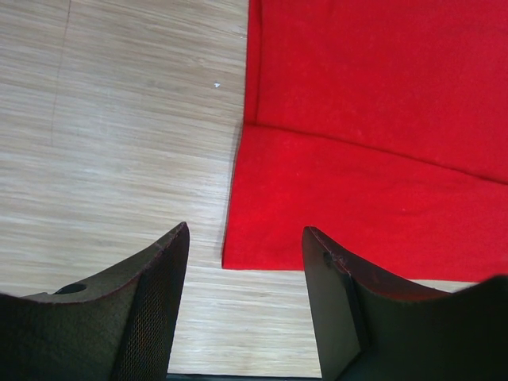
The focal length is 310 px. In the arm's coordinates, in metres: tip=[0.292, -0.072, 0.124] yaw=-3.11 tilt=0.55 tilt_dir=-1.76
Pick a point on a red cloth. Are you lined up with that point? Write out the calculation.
Red cloth: pixel (375, 143)
Where the gripper would land: (230, 168)
Error right in the picture ≈ 0.121 m
Error up in the picture ≈ 0.019 m
Picture right, in the arm's axes = (cos(yaw), sin(yaw)) = (cos(-3.11), sin(-3.11)) = (-1.000, -0.032)
Picture up, in the arm's axes = (-sin(yaw), cos(yaw)) = (0.032, -1.000)
Move = error right × picture right + error up × picture up = 0.121 × (-1.000, -0.032) + 0.019 × (0.032, -1.000) = (-0.120, -0.023) m
Goal = tip + move = (0.292, -0.072) + (-0.120, -0.023) = (0.172, -0.095) m
Length of the move = √((-0.120)² + (-0.023)²) = 0.122 m
Lined up (within 0.02 m)? 0.122 ≥ 0.02, so no
